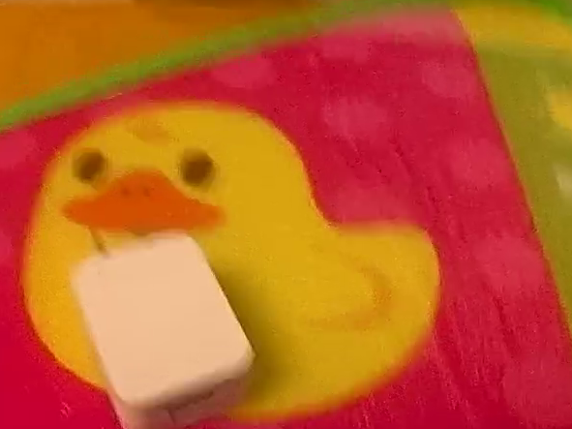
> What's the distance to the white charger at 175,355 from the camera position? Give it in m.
0.166
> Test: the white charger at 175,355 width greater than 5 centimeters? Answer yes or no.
No
